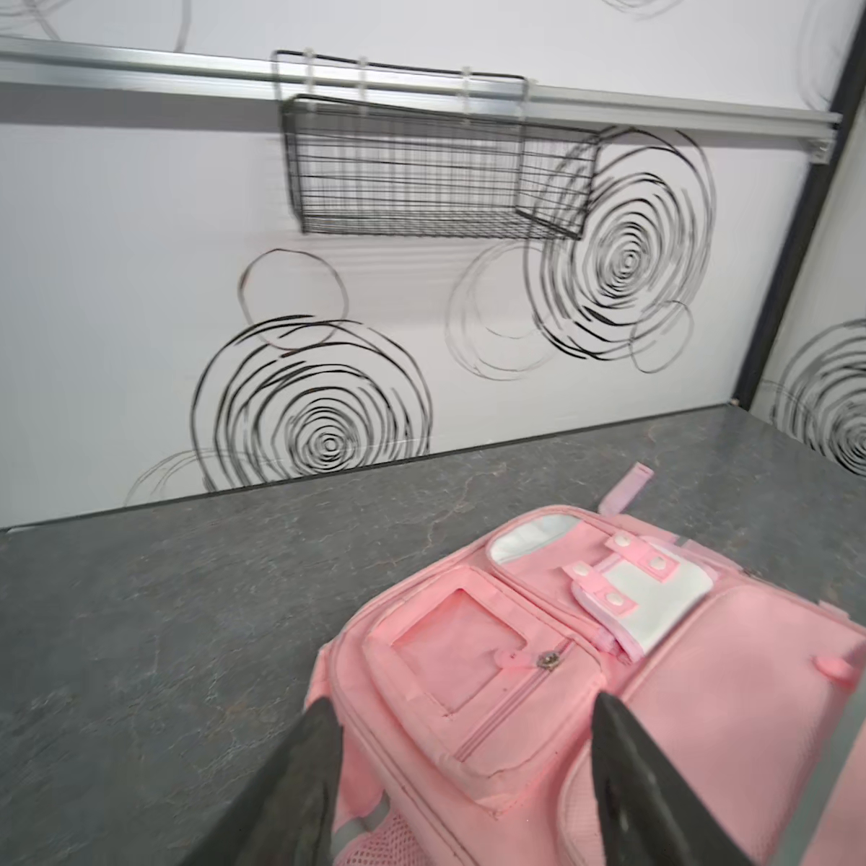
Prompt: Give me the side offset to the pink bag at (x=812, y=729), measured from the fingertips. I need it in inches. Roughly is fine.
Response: 7 inches to the right

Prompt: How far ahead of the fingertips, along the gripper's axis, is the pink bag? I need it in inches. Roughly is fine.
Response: Approx. 4 inches

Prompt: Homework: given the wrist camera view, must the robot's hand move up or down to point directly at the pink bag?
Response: Down

